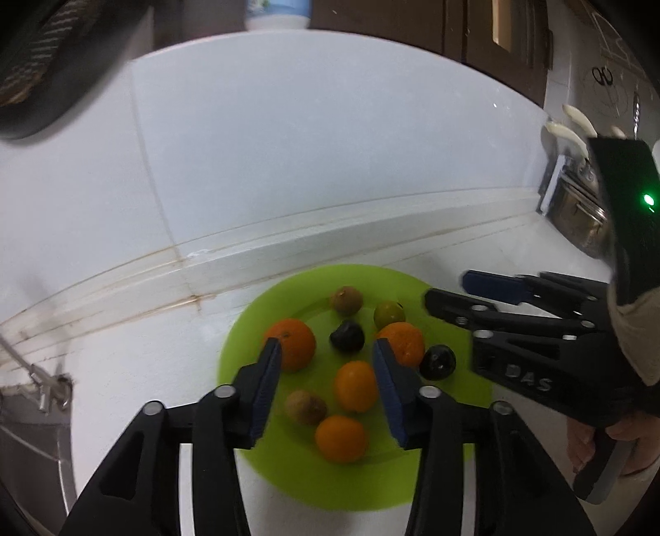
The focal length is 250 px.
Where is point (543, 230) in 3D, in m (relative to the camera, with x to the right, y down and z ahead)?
(0.458, -0.105, 0.387)

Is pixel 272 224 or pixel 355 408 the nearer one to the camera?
pixel 355 408

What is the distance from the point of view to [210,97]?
144mm

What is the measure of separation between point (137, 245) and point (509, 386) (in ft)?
0.968

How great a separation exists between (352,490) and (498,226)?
1.466 feet

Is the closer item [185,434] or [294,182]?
[185,434]

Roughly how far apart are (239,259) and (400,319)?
0.164 m

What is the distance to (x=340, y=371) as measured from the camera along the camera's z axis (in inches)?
6.51

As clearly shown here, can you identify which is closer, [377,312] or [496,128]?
[377,312]

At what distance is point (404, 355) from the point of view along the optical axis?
0.566 ft

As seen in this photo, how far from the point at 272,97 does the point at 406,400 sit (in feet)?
0.722

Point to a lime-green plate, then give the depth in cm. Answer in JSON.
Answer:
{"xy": [256, 330], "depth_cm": 20.5}

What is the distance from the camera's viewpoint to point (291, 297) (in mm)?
233

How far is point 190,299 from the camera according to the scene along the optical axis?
246 mm

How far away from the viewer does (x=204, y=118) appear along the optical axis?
15.4 centimetres

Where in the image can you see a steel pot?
(578, 206)

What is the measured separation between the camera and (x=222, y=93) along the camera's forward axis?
0.477 ft

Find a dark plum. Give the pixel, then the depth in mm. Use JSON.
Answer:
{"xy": [347, 336], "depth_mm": 191}

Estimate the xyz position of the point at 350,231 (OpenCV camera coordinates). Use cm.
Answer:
(2.5, -5.4, 27.8)

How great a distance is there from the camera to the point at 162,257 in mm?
216
